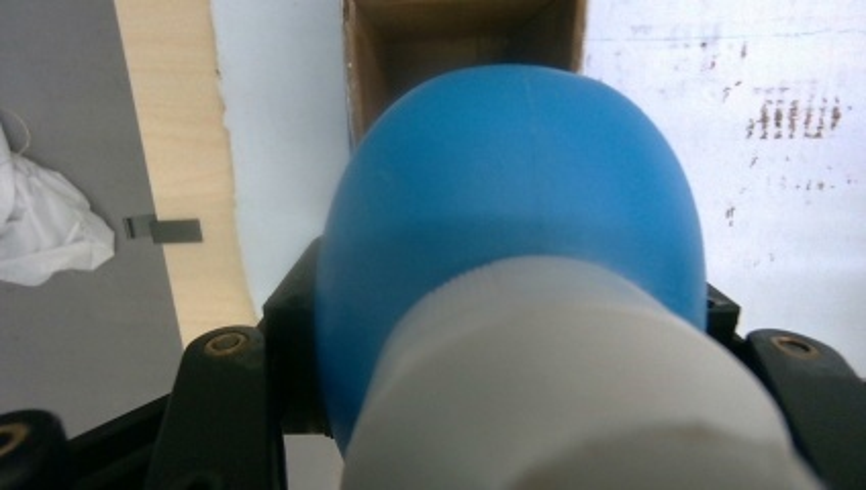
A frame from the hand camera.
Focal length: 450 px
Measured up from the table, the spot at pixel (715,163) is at 0.0 centimetres.
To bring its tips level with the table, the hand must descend 26.3 centimetres.
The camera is 37.0 centimetres above the table.
